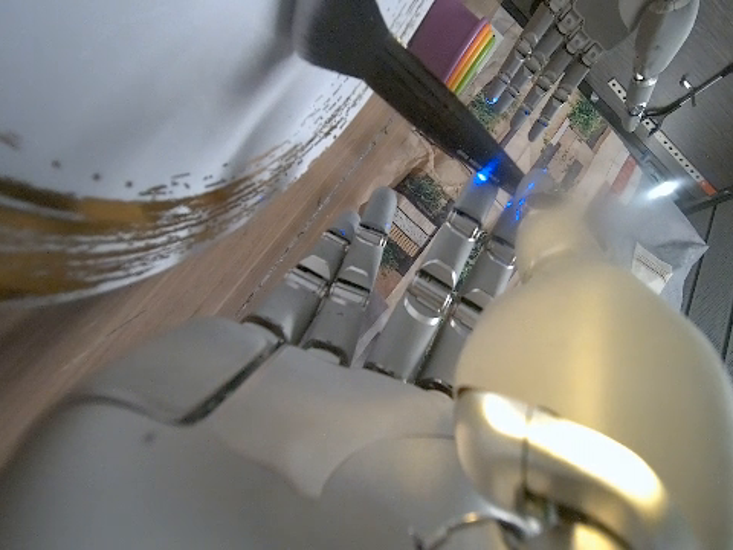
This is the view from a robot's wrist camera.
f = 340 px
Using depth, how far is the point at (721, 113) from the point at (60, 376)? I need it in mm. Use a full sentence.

Measured point to point, the point at (721, 113) and the point at (60, 376) are 2469 millimetres apart.

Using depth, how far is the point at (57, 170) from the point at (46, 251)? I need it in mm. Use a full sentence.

Measured point to point, the point at (57, 170) and the point at (46, 251) are 15 millimetres apart.

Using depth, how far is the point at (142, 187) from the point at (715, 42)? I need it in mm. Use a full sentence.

Measured point to point, the point at (142, 187) and the point at (715, 42) are 2271 millimetres apart.

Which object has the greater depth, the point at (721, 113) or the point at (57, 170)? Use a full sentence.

When the point at (721, 113) and the point at (57, 170) are compared by camera distance, the farther is the point at (721, 113).

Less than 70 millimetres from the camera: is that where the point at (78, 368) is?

No.

